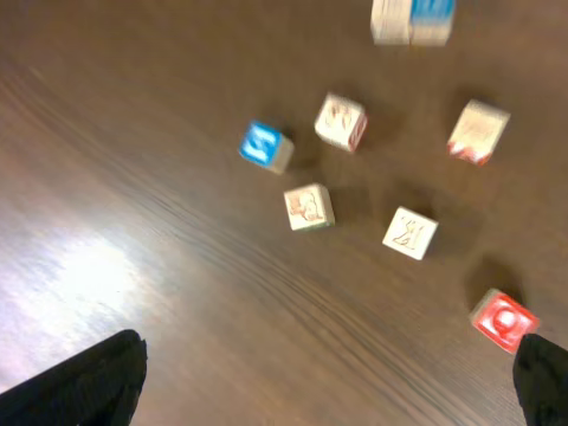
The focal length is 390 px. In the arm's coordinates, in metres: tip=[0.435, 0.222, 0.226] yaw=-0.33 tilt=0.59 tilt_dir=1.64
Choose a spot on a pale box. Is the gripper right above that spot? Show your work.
Pale box: pixel (411, 230)
Where the gripper would land: (400, 284)
Offset right in the image ≈ 0.011 m
Offset up in the image ≈ 0.043 m
Image right, in the arm's axes = (cos(yaw), sin(yaw)) = (cos(-0.33), sin(-0.33)) = (0.946, -0.324)
Image up, in the arm's axes = (-sin(yaw), cos(yaw)) = (0.324, 0.946)
Move = offset right × image right + offset up × image up = 0.011 × (0.946, -0.324) + 0.043 × (0.324, 0.946) = (0.024, 0.037) m
Target = tip + move = (0.435, 0.222) + (0.024, 0.037) = (0.459, 0.259) m
Distance to move = √(0.024² + 0.037²) = 0.044 m
Lined up (within 0.02 m)? 0.044 ≥ 0.02, so no
